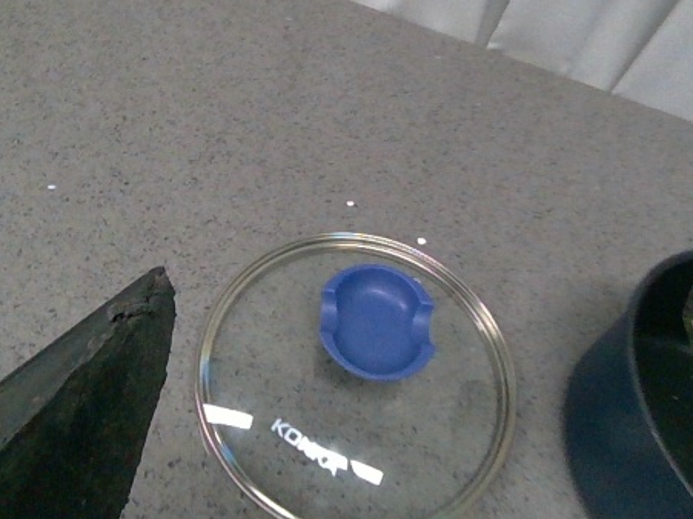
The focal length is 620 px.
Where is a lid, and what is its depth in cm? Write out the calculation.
Location: (354, 438)
Edges: (197, 386), (513, 386)
Span in the image = 513 - 197 = 316 px
True span: about 16.6 cm
Depth = focal length * true span / span in the image = 620 * 16.6 / 316 = 32.6 cm
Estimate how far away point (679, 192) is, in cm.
49.2
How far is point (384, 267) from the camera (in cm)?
30.8
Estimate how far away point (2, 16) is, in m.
0.467
